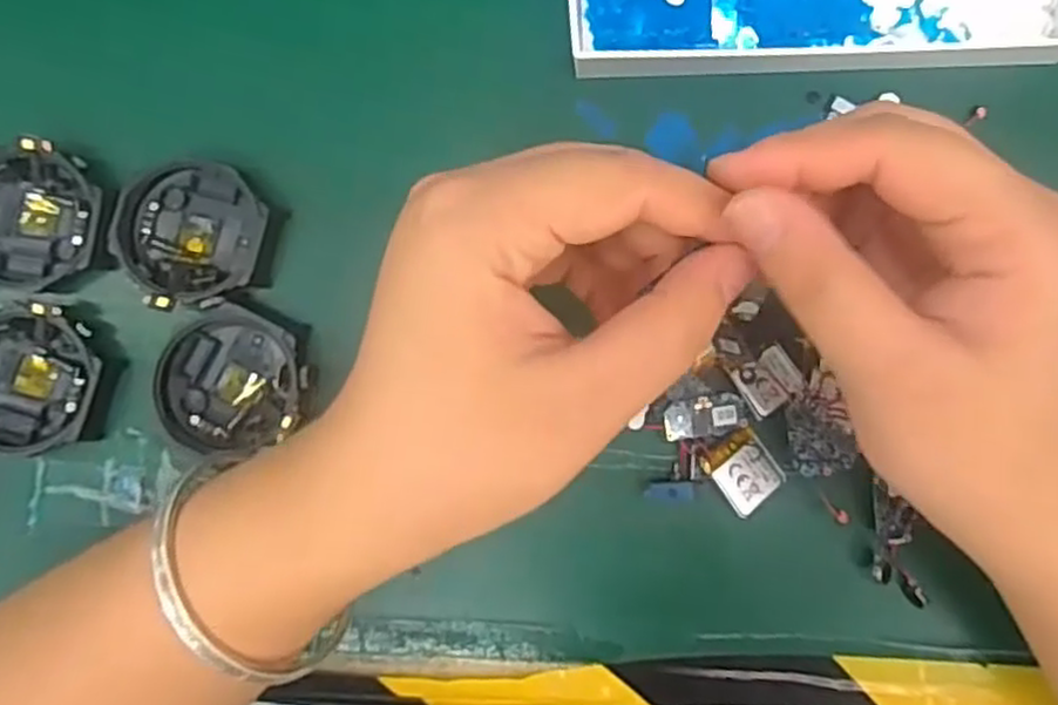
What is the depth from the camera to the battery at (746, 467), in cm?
27.1
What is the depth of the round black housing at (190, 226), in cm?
27.9
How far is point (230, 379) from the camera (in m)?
0.272
